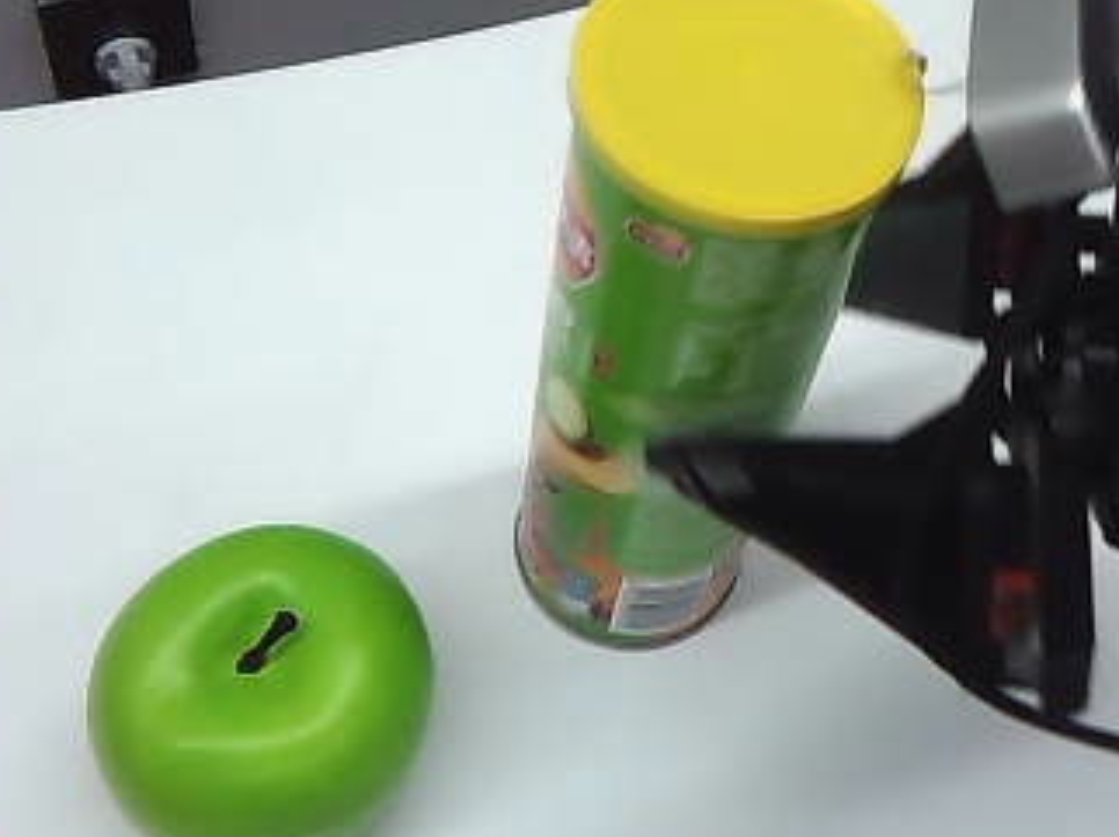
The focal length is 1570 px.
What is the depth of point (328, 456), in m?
0.478
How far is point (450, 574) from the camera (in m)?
0.461
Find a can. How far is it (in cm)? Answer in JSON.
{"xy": [686, 279], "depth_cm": 30.4}
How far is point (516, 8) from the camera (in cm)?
114.4
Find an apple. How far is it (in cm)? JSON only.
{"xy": [262, 685], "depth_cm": 36.7}
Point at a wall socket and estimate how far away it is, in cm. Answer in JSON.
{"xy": [119, 36], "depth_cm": 100.3}
